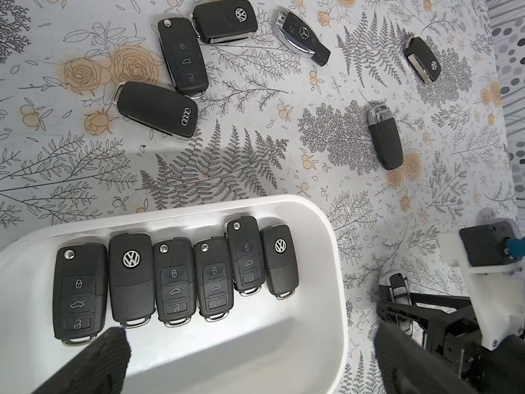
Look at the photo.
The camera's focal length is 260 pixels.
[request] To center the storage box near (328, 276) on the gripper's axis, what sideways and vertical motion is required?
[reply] Right: 74mm and down: 84mm
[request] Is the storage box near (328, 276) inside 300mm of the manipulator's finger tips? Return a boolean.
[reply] True
